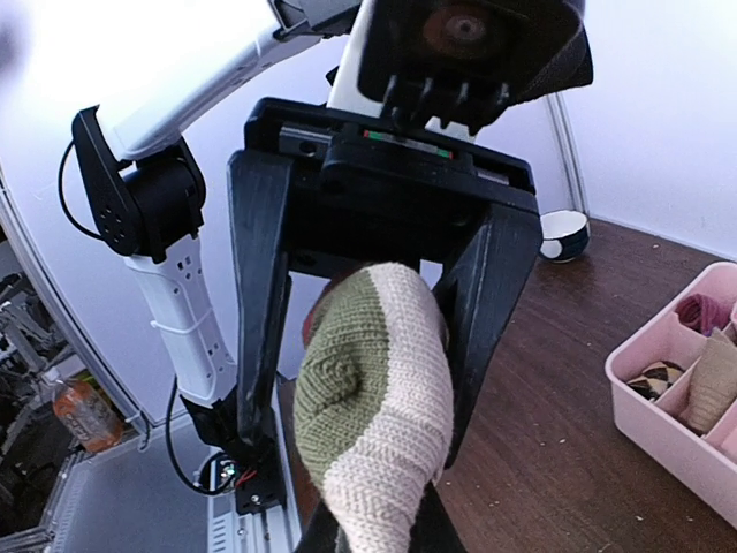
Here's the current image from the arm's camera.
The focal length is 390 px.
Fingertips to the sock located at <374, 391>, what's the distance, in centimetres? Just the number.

3

